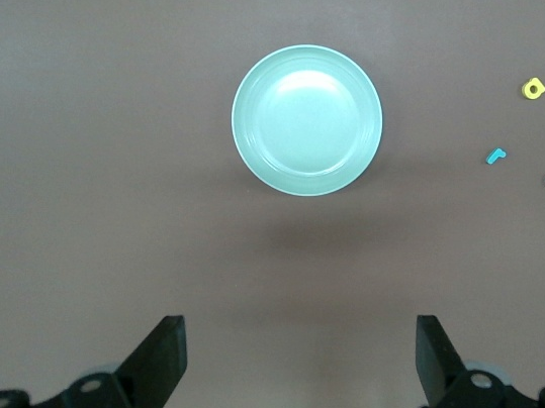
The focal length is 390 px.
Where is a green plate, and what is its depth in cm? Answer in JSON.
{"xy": [306, 119], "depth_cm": 53.3}
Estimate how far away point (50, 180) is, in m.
0.554
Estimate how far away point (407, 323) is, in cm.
59.9
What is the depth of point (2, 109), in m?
0.534
